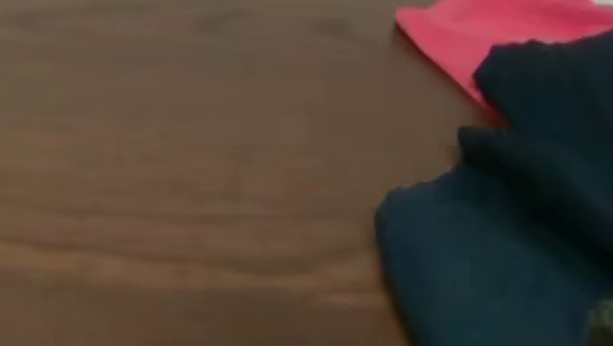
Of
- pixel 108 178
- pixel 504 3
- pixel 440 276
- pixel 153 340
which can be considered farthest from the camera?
pixel 504 3

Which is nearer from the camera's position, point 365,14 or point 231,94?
point 231,94

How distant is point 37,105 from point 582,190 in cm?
29.0

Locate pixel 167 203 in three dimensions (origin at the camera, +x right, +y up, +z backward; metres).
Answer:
(-0.070, -0.015, -0.365)

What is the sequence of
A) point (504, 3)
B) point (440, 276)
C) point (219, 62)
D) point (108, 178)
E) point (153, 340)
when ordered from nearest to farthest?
1. point (153, 340)
2. point (440, 276)
3. point (108, 178)
4. point (219, 62)
5. point (504, 3)

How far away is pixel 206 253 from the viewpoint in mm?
343

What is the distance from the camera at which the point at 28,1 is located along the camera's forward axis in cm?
51.0

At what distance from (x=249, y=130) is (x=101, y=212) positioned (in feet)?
0.35

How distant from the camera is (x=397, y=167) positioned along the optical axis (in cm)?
41.9

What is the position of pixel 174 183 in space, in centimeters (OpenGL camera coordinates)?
(-6.9, -0.5, -37.8)

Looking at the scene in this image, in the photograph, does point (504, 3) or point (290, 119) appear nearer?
point (290, 119)

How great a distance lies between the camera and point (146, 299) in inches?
12.48

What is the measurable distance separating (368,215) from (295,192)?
0.04 m

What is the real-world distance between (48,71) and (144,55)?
0.210 feet

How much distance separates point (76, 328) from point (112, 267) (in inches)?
1.43

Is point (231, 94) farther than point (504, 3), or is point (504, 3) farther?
point (504, 3)

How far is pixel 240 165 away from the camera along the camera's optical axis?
1.309 ft

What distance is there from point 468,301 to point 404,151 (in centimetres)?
12.2

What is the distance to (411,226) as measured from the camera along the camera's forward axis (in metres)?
0.37

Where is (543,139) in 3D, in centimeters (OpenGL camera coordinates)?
(13.0, 2.0, -43.2)

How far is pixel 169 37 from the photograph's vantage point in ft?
1.63

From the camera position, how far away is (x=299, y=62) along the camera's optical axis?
1.626 feet

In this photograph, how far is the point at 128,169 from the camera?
0.38 m
